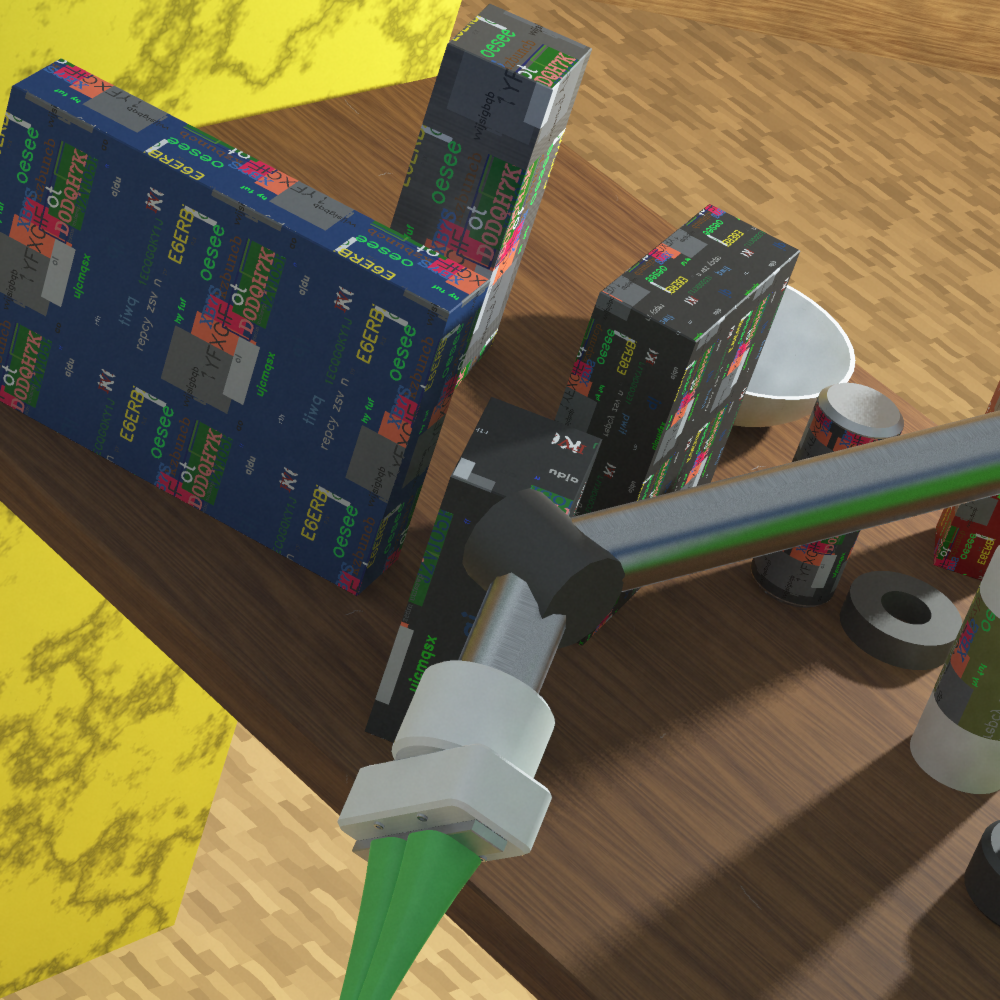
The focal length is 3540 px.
What's the length of the vector from the box seen at (222, 325) to the surface at (817, 430)?
0.36 metres
What's the length of the vector from the surface at (429, 383) to the surface at (205, 473)?
0.16 metres
What's the length of the vector from the surface at (771, 442) to the surface at (325, 189)?
0.35 metres
What's the length of the vector from the surface at (659, 457) to the surface at (631, 28)?
2.88 metres
